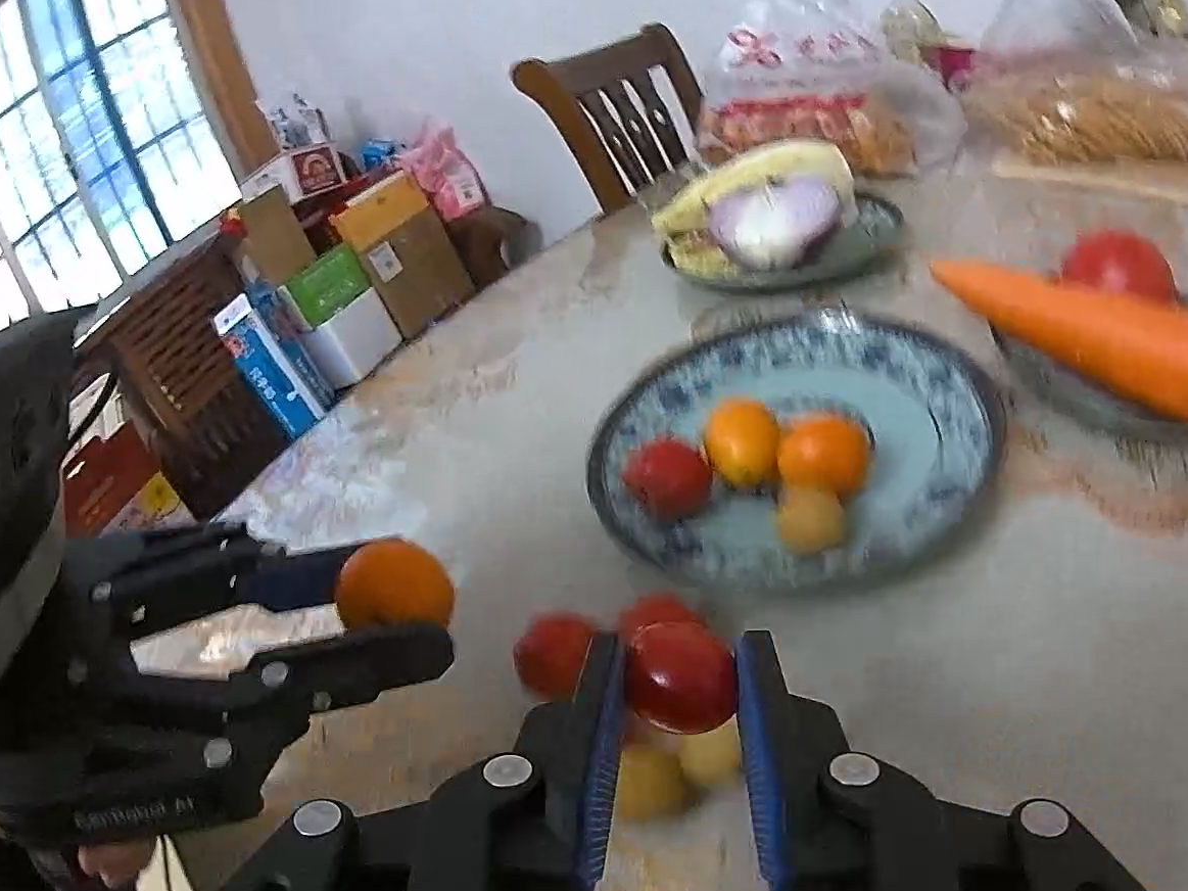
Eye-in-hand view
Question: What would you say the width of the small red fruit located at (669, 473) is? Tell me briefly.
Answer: 0.033m or so.

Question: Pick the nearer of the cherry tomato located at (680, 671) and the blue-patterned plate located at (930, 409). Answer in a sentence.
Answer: I'd say the cherry tomato.

